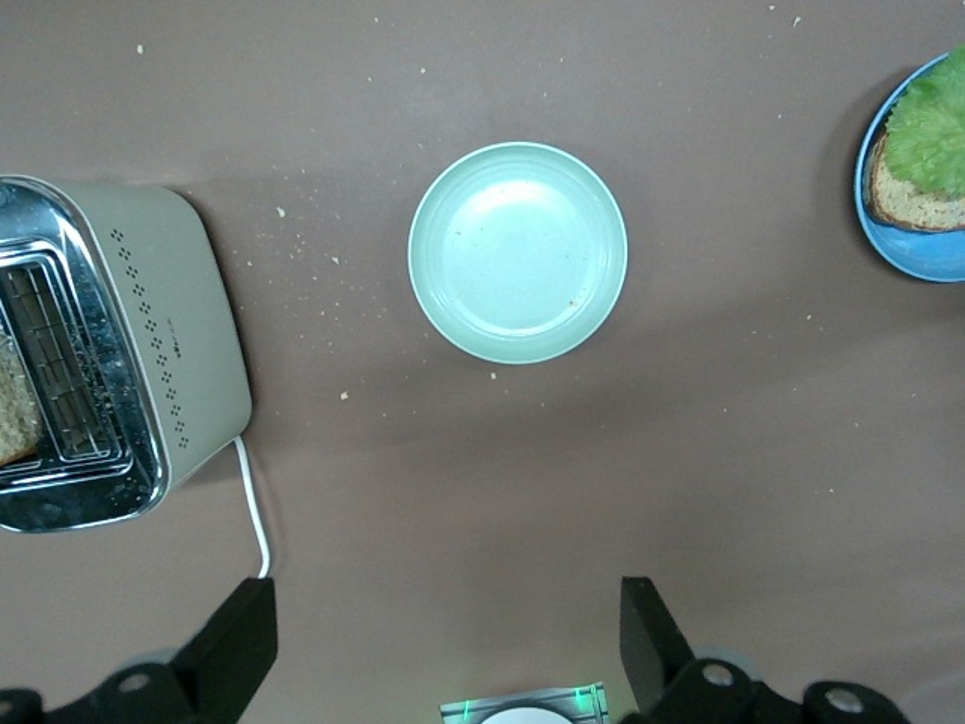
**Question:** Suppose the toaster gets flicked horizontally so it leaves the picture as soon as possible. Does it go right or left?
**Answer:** Left

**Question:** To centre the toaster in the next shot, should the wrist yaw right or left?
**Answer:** Left

